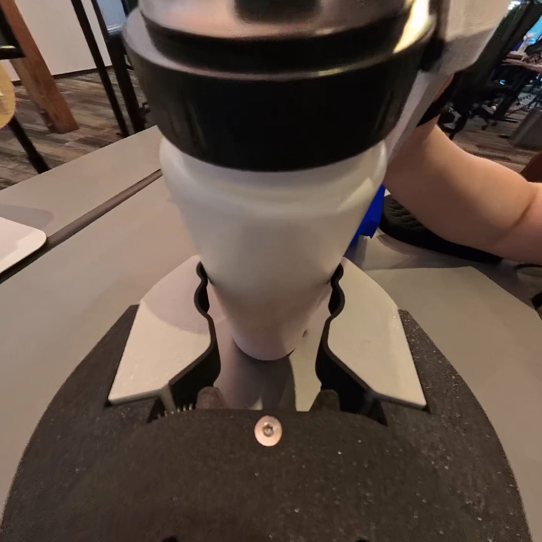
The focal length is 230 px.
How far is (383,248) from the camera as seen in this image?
0.331 metres

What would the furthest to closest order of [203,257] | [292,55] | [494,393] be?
[494,393]
[203,257]
[292,55]

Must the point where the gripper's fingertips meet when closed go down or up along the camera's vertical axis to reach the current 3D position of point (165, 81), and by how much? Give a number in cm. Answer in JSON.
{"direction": "up", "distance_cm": 2.6}

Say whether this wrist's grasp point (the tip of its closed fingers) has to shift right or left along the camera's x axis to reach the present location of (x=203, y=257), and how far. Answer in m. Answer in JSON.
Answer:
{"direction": "left", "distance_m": 0.027}

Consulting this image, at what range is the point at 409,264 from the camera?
31.2 cm

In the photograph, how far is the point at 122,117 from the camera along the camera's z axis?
1.558 metres

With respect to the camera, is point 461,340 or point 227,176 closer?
point 227,176

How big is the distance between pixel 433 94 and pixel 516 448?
10.38 inches

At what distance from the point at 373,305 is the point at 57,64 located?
5747mm

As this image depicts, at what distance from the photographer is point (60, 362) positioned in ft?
0.636

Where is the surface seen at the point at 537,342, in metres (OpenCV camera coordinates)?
(0.289, 0.077, 0.246)

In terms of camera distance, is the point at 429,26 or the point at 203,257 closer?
the point at 429,26

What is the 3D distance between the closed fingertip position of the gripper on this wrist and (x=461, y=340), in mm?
238

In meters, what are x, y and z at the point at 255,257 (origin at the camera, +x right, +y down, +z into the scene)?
(-0.005, -0.004, 0.072)

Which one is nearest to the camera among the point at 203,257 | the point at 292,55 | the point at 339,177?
the point at 292,55

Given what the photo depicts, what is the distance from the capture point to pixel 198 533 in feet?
0.121

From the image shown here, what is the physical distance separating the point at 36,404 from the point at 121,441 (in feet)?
0.656

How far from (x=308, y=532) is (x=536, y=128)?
4.565 meters

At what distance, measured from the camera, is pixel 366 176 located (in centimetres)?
6.0

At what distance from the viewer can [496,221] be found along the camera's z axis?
0.265 m

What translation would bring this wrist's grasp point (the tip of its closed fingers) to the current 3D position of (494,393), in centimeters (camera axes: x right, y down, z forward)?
(20.4, 11.8, 6.2)

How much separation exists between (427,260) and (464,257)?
5.9 cm

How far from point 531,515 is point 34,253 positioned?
0.511m

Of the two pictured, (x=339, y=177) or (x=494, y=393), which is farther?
(x=494, y=393)

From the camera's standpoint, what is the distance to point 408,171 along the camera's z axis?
0.760ft

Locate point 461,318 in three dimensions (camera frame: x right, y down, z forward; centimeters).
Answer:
(21.7, 5.4, 25.9)

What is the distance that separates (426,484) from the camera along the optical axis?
43 millimetres
